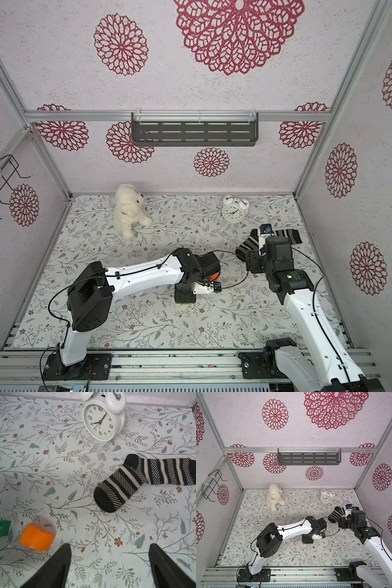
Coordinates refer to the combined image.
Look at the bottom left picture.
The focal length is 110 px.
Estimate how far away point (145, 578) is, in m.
0.227
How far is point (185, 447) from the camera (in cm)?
35.1
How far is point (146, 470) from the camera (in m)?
0.311
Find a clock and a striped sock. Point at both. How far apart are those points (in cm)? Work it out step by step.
Clock: at (101, 421), depth ≈ 29.3 cm
Striped sock: at (149, 478), depth ≈ 30.3 cm
Offset in the image plane ≈ 19.4 cm
Depth offset = 30.3 - 29.3 = 1.0 cm
Total distance = √(offset in the image plane² + depth offset²) = √(19.4² + 1.0²) = 19.4 cm
